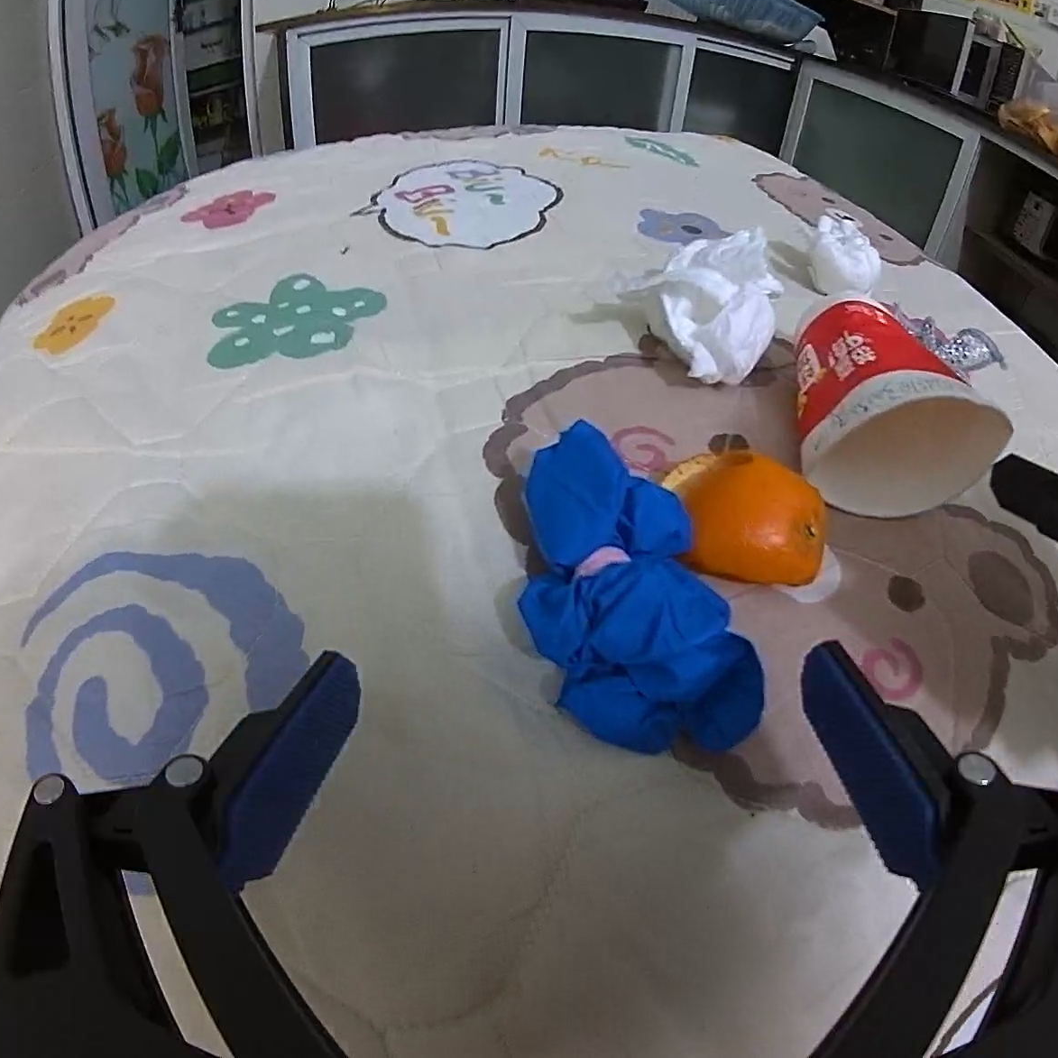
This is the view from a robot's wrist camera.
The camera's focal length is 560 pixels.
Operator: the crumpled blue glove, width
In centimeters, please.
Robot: about 4.3 cm
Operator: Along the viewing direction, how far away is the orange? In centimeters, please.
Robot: about 15.5 cm
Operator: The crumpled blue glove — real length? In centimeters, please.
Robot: about 8.7 cm
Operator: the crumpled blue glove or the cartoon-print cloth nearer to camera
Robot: the crumpled blue glove
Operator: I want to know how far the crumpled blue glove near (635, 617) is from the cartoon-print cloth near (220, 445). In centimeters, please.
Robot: about 16.2 cm
